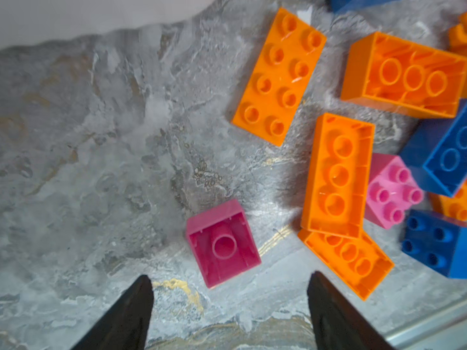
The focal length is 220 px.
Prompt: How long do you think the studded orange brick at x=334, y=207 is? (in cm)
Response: 6.4

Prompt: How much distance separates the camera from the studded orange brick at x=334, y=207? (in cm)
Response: 13.0

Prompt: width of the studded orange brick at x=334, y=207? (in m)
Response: 0.035

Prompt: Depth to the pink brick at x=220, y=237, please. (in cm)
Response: 12.1

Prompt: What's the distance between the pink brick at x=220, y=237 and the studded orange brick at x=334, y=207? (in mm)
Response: 70

